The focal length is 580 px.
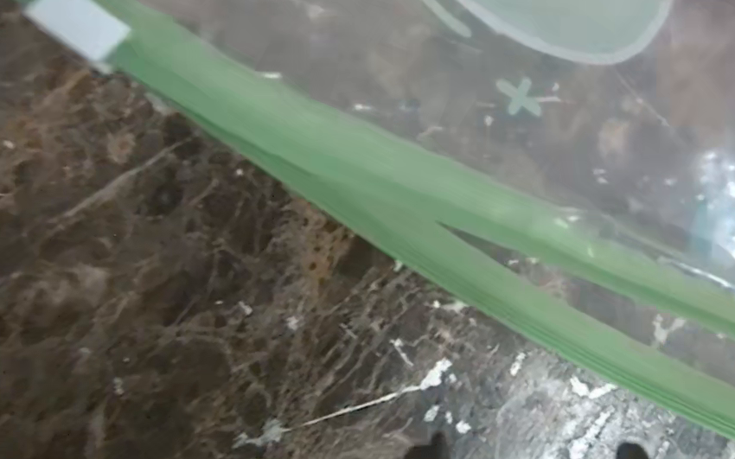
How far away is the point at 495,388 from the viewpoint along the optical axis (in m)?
0.186

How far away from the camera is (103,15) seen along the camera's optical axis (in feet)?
0.396

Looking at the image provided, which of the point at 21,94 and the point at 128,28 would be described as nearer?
the point at 128,28

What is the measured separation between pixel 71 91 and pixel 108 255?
0.046 meters

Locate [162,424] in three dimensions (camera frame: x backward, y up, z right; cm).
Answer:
(-19.1, -4.9, -5.2)

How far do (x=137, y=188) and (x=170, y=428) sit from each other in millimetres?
64

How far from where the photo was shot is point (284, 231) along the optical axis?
0.621ft

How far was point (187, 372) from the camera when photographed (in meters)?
0.191

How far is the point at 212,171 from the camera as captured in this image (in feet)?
0.625

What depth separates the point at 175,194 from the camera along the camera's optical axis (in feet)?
0.627

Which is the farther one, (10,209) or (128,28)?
(10,209)

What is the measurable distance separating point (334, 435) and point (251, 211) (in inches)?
2.61

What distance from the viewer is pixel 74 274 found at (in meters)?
0.192

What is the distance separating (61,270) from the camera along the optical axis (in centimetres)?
19.3

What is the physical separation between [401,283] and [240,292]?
0.151 feet

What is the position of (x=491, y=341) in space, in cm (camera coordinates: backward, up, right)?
(-18.6, -3.3, 4.0)

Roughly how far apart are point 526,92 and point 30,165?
14.4cm

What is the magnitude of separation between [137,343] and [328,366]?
0.052 m

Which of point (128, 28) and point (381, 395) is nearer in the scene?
point (128, 28)

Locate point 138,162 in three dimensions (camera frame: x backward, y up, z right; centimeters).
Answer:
(-19.2, 2.0, -6.3)

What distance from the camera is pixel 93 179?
0.631 ft
